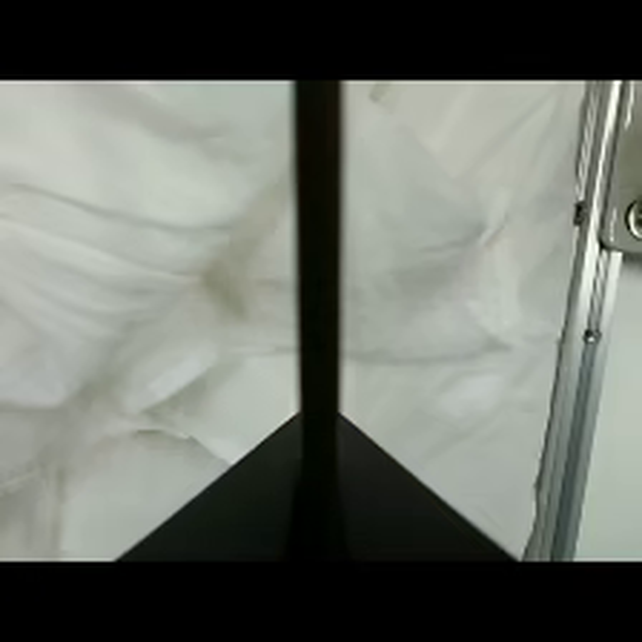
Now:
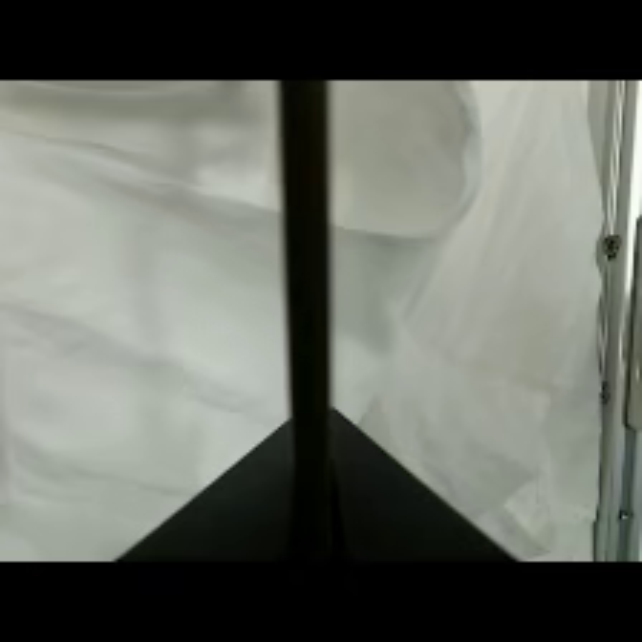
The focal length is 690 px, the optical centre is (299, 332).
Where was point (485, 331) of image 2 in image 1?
[460, 126]
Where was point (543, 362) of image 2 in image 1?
[519, 167]
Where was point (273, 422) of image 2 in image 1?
[232, 187]
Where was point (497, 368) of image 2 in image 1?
[469, 166]
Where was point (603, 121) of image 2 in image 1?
out of view
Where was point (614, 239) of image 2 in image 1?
out of view
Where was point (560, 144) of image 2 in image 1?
out of view
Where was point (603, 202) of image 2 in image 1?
out of view
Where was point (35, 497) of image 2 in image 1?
out of view
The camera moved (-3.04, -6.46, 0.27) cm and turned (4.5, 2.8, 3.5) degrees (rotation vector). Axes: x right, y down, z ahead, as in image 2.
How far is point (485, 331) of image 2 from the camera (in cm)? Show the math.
Same point in image 1: (460, 126)
Lens distortion: small
Without the rotation = (460, 126) rotated by (-4.5, -2.8, -3.5) degrees = (411, 177)
Parallax in y = 177 − 331 = -154 px
Pixels from centre = 177 − 332 = -155 px
Depth = (focal length × move down − pixels from centre × move ahead) / parallax = (690 × (-6.46) − (-155) × 0.27) / (-154) = (-4457.4 − (-41.85)) / (-154) = -4415.55 / (-154) = 28.7 cm
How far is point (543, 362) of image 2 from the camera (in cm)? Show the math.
Same point in image 1: (519, 167)
Lens distortion: small
Without the rotation = (519, 167) rotated by (-4.5, -2.8, -3.5) degrees = (471, 214)
Parallax in y = 214 − 362 = -148 px
Pixels from centre = 214 − 332 = -118 px
Depth = (focal length × move down − pixels from centre × move ahead) / parallax = (690 × (-6.46) − (-118) × 0.27) / (-148) = (-4457.4 − (-31.86)) / (-148) = -4425.54 / (-148) = 29.9 cm
